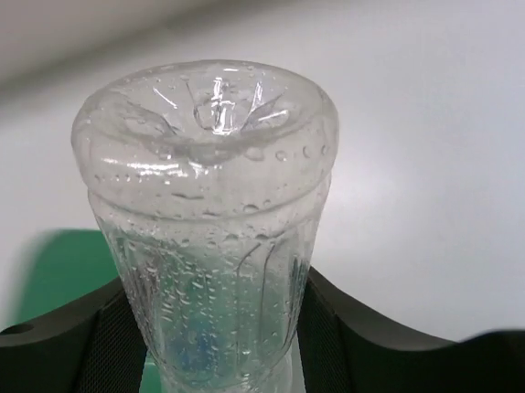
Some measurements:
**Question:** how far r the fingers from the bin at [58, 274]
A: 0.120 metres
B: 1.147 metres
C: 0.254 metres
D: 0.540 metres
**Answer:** C

